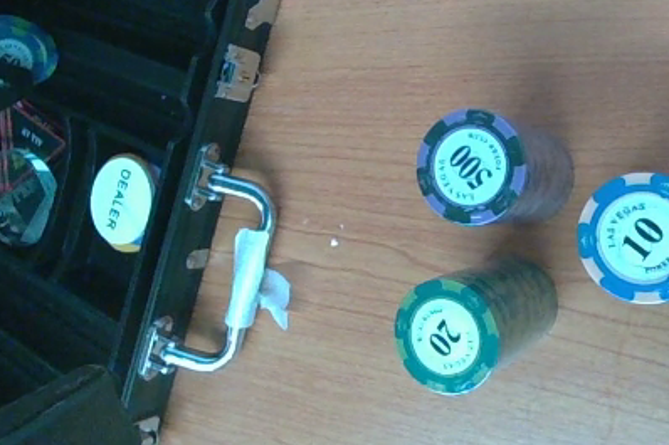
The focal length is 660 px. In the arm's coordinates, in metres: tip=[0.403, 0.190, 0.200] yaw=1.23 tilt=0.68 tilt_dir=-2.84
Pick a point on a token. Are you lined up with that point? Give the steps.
Token: pixel (644, 235)
Spot straight below the gripper: (609, 306)
Gap right in the picture ≈ 0.011 m
Gap up in the picture ≈ 0.022 m
Picture right, in the arm's axes = (cos(yaw), sin(yaw)) = (cos(1.23), sin(1.23)) = (0.334, 0.942)
Picture up, in the arm's axes = (-sin(yaw), cos(yaw)) = (-0.942, 0.334)
Move = gap right × picture right + gap up × picture up = 0.011 × (0.334, 0.942) + 0.022 × (-0.942, 0.334) = (-0.017, 0.018) m
Target = tip + move = (0.403, 0.190) + (-0.017, 0.018) = (0.386, 0.208) m
Length of the move = √((-0.017)² + 0.018²) = 0.025 m
Lined up (within 0.02 m)? 0.025 ≥ 0.02, so no
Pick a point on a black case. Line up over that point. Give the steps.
Black case: pixel (158, 39)
Spot straight below the gripper: (609, 306)
Gap right in the picture ≈ -0.260 m
Gap up in the picture ≈ 0.128 m
Picture right, in the arm's axes = (cos(yaw), sin(yaw)) = (cos(1.23), sin(1.23)) = (0.334, 0.942)
Picture up, in the arm's axes = (-sin(yaw), cos(yaw)) = (-0.942, 0.334)
Move = gap right × picture right + gap up × picture up = -0.260 × (0.334, 0.942) + 0.128 × (-0.942, 0.334) = (-0.207, -0.202) m
Target = tip + move = (0.403, 0.190) + (-0.207, -0.202) = (0.196, -0.012) m
Length of the move = √((-0.207)² + (-0.202)²) = 0.289 m
Lined up before moving (within 0.02 m)? 0.289 ≥ 0.02, so no
